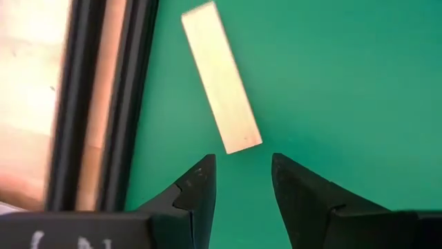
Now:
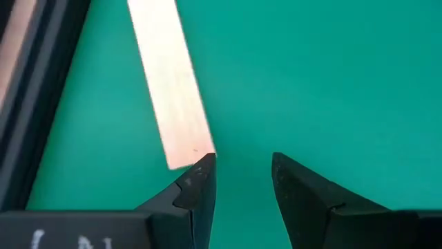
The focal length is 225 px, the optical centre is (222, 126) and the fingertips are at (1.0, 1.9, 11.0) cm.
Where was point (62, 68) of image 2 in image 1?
[141, 77]
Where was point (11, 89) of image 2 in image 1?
[113, 100]
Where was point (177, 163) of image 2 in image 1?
[232, 149]
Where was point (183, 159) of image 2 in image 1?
[236, 146]
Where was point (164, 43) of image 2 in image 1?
[214, 51]
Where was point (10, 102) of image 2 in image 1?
[113, 109]
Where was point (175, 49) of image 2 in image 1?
[223, 55]
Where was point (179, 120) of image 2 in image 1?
[230, 113]
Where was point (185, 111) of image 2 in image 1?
[234, 106]
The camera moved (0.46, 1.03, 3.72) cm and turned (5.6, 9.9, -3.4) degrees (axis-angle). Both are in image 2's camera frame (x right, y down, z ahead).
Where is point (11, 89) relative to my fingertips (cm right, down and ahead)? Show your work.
In image 1: (113, 100)
Lens distortion: small
With the camera's turn undone = (113, 100) rotated by (-5.6, -9.9, 3.4) degrees = (63, 112)
Disparity in x = 63 - 11 = 52 px
Pixels from centre = 63 - 222 = -159 px
Depth = (focal length * move right - pixels from centre * move ahead) / disparity = (225 * 0.46 - (-159) * 3.72) / 52 = (103.5 - (-591.48)) / 52 = 694.98 / 52 = 13.4 cm
Right of the camera ~ -12.8 cm
Down from the camera ~ -2.2 cm
Offset = (right, down, depth) - fingertips = (-12.8, -2.2, 13.4) - (1.0, 1.9, 11.0) = (-13.8, -4.1, 2.4) cm
Would closing now pinch that exact spot? no
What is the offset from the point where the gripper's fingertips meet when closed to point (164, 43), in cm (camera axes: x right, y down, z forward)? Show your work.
In image 1: (214, 51)
Lens distortion: small
With the camera's turn undone = (214, 51) rotated by (-5.6, -9.9, 3.4) degrees = (179, 72)
Disparity in y = 72 - 43 = 29 px
Pixels from centre = 72 - 126 = -54 px
Depth = (focal length * move down - pixels from centre * move ahead) / disparity = (225 * 1.03 - (-54) * 3.72) / 29 = (231.75 - (-200.88)) / 29 = 432.63 / 29 = 14.9 cm
Right of the camera = (x - centre x) * depth / focal length = (164 - 222) * 14.9 / 225 = -3.8 cm
Down from the camera = (y - centre y) * depth / focal length = (43 - 126) * 14.9 / 225 = -5.5 cm
Offset = (right, down, depth) - fingertips = (-3.8, -5.5, 14.9) - (1.0, 1.9, 11.0) = (-4.8, -7.4, 3.9) cm
Would closing now pinch that exact spot? no
